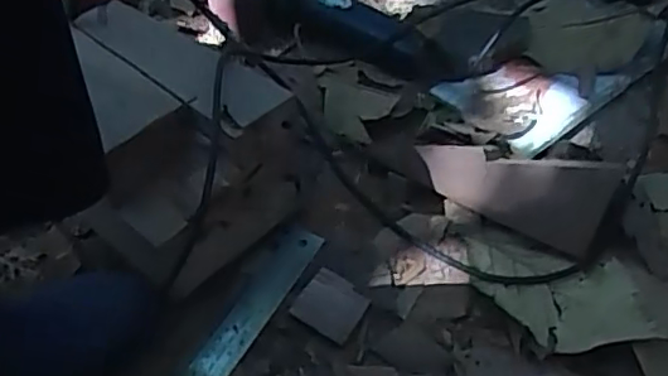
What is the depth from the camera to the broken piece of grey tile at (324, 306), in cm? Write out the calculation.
Edge pixels: (303, 289), (357, 325)
Real span across the line of sight ≈ 6.1 cm
Span in the image = sqrt((357 - 303)^2 + (325 - 289)^2) = 65 px
Focal length ≈ 700 px
Distance = focal length * real span / span in the image = 700 * 6.1 / 65 = 65.7 cm
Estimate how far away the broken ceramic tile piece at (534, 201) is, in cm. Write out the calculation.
Edge pixels: (415, 148), (624, 173)
Real span across the line of sight ≈ 21.2 cm
Span in the image = sqrt((624 - 415)^2 + (173 - 148)^2) = 210 px
Distance = focal length * real span / span in the image = 700 * 21.2 / 210 = 70.7 cm
